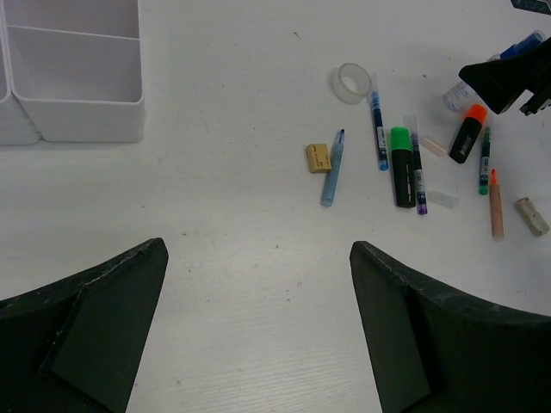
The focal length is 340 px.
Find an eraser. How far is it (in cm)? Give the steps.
Position in the image: (531, 216)
Edges: (520, 199), (544, 234)
Size in the image = sqrt((544 - 520)**2 + (234 - 199)**2) = 42 px
Real size ~ 5.7 cm
Distance = focal length * real size / size in the image = 340 * 5.7 / 42 = 46.1 cm
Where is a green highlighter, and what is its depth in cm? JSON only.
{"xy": [402, 166], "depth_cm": 41.8}
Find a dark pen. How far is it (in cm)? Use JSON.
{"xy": [417, 176], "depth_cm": 43.0}
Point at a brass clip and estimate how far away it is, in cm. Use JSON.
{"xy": [318, 157], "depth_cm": 38.7}
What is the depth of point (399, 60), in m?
0.495
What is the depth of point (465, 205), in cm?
44.8
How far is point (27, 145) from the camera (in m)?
0.312
